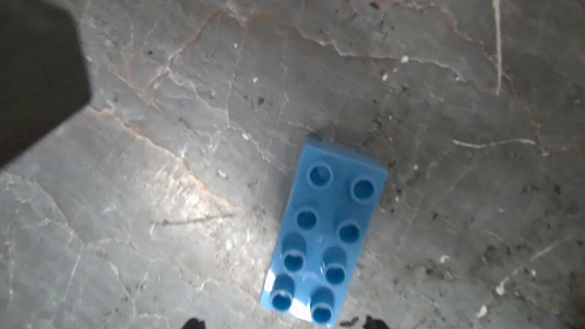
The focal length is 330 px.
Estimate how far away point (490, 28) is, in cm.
12.3
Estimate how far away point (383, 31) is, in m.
0.125
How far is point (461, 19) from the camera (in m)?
0.123
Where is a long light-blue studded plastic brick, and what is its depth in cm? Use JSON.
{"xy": [323, 239], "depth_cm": 12.0}
